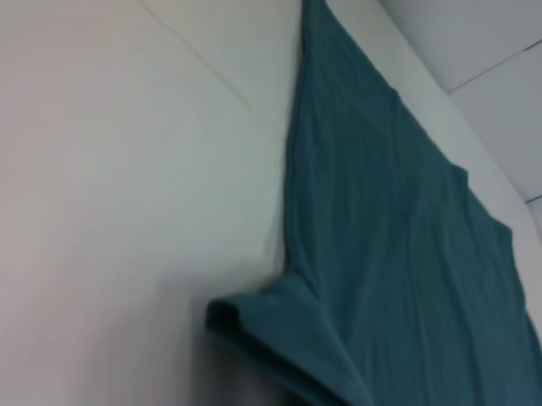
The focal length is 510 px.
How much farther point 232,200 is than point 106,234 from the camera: 8.3 centimetres.
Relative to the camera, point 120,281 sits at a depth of 21.8 centimetres.
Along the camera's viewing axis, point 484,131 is 106.7 centimetres out.
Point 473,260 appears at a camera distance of 64.1 centimetres.
